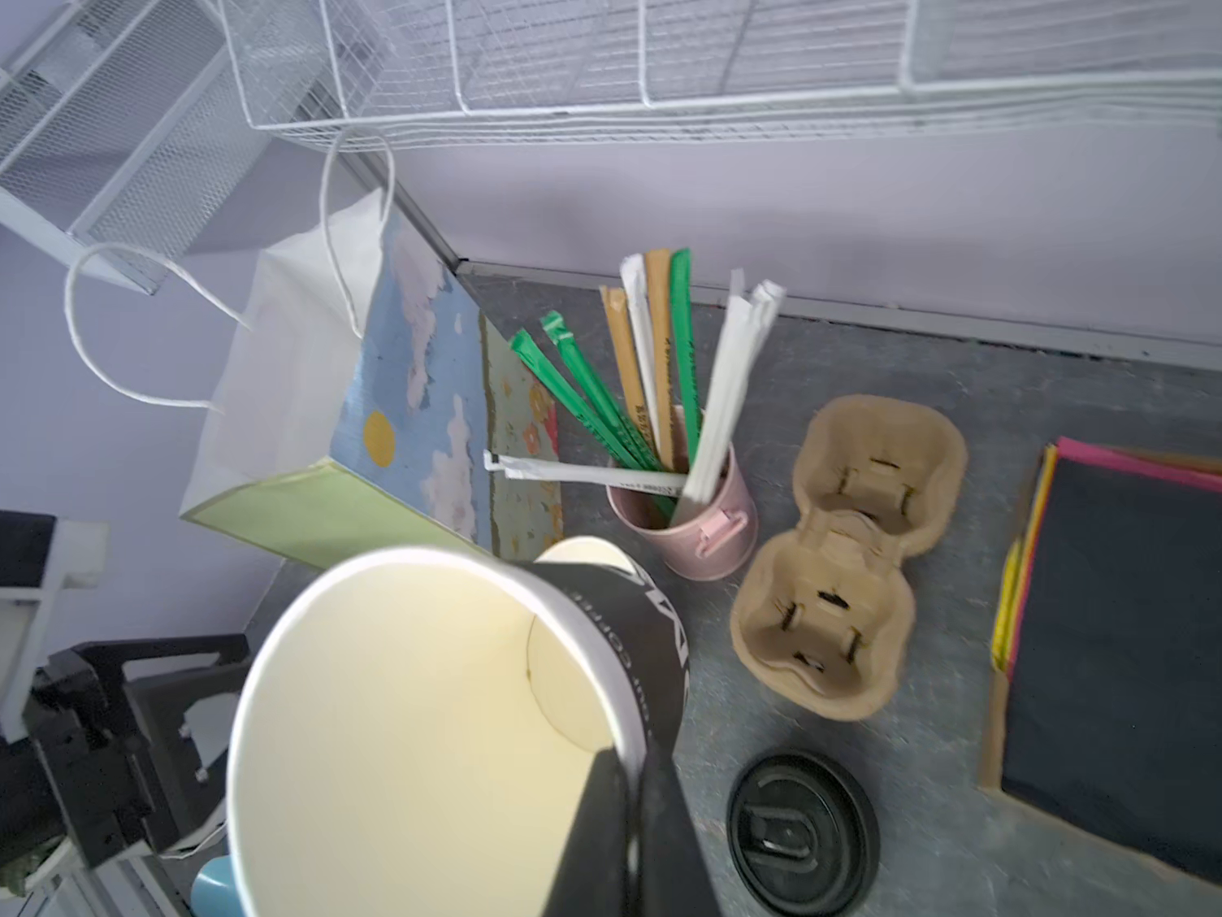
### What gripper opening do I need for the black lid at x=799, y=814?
~8.8 centimeters

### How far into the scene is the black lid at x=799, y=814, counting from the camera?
~33.1 centimeters

